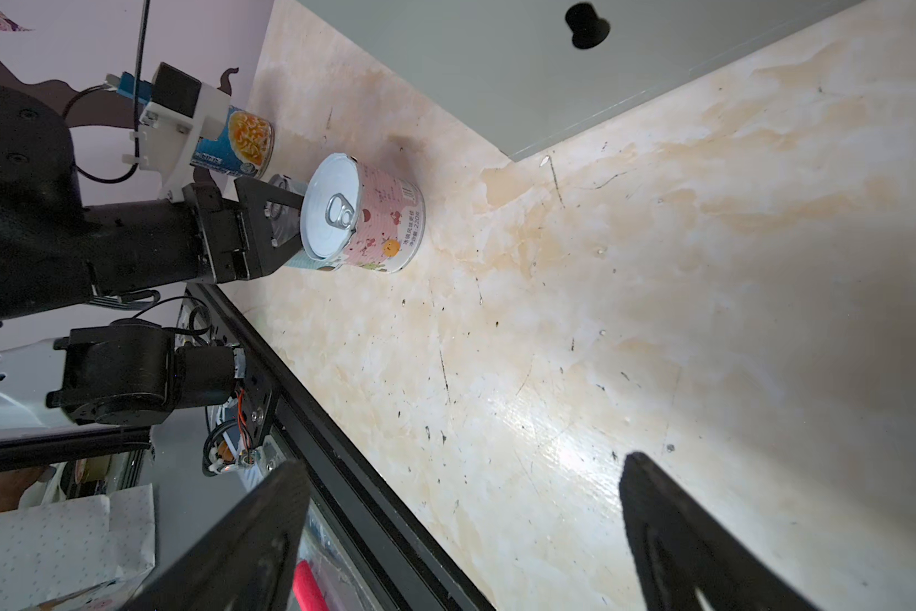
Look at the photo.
Q: in the gripper's frame, how should the end effector translate to align with the pink can at x=374, y=215?
A: 5.7 cm left, then 0.0 cm up B: 5.7 cm right, then 0.0 cm up
=> A: 5.7 cm left, then 0.0 cm up
Tell me how much farther the gripper must advance to line up with the pink can at x=374, y=215.
A: 17.9 cm B: 29.8 cm
=> A: 17.9 cm
